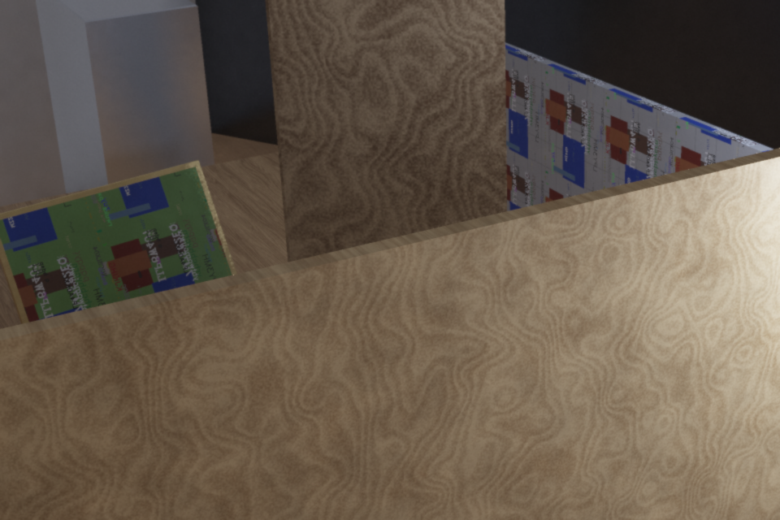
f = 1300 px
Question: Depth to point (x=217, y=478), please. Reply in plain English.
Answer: Point (x=217, y=478) appears at a camera distance of 1.09m.

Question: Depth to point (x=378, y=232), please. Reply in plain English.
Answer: Point (x=378, y=232) appears at a camera distance of 1.47m.

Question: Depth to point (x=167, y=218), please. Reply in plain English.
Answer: Point (x=167, y=218) appears at a camera distance of 2.00m.

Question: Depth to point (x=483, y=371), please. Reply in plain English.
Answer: Point (x=483, y=371) appears at a camera distance of 1.18m.

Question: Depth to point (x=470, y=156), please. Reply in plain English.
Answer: Point (x=470, y=156) appears at a camera distance of 1.42m.

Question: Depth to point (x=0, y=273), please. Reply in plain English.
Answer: Point (x=0, y=273) appears at a camera distance of 2.18m.

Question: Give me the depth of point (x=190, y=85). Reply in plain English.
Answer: Along the camera's viewing axis, point (x=190, y=85) is 3.52m out.

